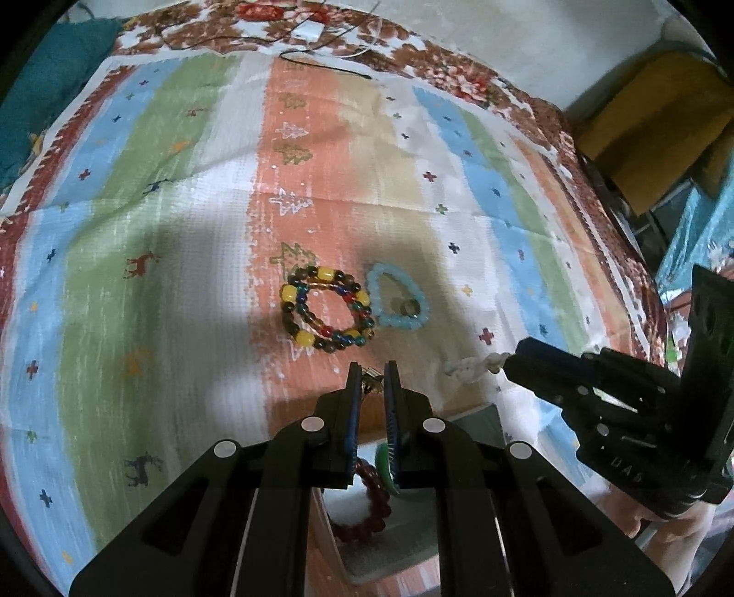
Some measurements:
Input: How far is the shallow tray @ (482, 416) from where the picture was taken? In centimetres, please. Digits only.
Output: 18.4
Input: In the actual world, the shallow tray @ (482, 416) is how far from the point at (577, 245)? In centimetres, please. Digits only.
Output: 59.2
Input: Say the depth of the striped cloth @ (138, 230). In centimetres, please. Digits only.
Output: 18.3
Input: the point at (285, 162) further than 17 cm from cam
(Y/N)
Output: Y
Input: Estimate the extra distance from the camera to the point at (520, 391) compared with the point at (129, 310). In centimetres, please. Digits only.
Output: 11.9
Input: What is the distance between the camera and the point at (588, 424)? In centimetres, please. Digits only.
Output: 9.0
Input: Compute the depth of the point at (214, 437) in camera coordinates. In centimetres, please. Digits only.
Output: 15.8
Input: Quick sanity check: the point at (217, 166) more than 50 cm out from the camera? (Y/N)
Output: N
